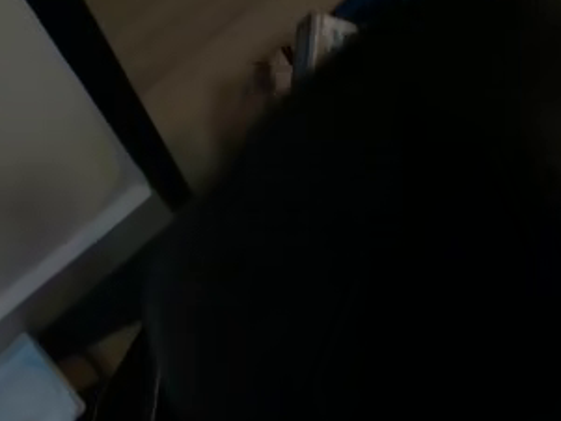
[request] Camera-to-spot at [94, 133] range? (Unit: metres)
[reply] 0.586 metres.
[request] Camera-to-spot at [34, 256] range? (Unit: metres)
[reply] 0.652 metres.
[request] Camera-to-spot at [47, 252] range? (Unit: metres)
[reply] 0.663 metres.
